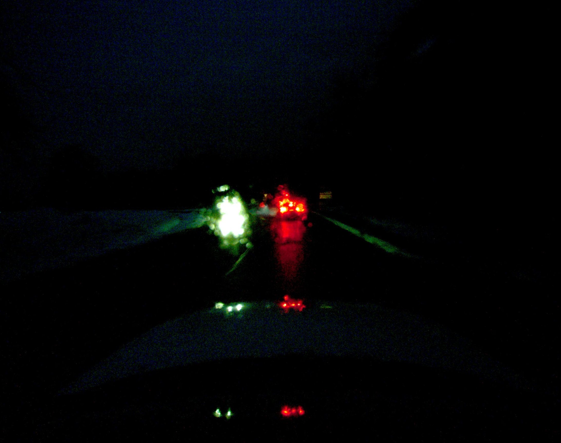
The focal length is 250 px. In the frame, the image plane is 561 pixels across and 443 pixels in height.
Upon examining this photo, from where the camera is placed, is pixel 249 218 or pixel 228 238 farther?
pixel 249 218

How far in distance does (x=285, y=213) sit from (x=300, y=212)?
143 cm

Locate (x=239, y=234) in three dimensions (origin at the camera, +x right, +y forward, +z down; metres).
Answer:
(-2.09, 12.80, 0.66)

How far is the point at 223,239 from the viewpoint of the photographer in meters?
11.3

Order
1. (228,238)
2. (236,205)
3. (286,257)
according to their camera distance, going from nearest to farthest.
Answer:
(286,257) < (228,238) < (236,205)

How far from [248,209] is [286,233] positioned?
62.0ft

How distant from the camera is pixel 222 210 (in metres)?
36.2

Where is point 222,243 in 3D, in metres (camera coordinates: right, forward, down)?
(-2.27, 9.99, 0.86)

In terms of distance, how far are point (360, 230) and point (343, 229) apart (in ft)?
5.31

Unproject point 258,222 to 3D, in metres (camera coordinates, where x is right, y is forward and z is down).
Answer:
(-2.72, 30.99, 0.05)

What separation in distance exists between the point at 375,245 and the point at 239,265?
4.96 metres

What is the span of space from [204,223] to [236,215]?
15.1m

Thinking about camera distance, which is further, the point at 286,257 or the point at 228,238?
the point at 228,238

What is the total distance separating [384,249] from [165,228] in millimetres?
16719

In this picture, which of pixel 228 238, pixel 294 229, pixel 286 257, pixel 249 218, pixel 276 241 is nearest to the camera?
pixel 286 257

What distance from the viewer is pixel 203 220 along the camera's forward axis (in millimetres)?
23881

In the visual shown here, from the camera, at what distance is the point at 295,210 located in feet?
77.4

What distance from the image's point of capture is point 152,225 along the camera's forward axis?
60.2ft

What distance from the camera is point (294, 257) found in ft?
23.1

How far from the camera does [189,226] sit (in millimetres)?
18157

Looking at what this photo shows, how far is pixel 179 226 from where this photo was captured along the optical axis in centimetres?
2024

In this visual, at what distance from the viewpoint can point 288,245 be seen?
29.6 ft

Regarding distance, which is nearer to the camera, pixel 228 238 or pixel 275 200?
pixel 228 238
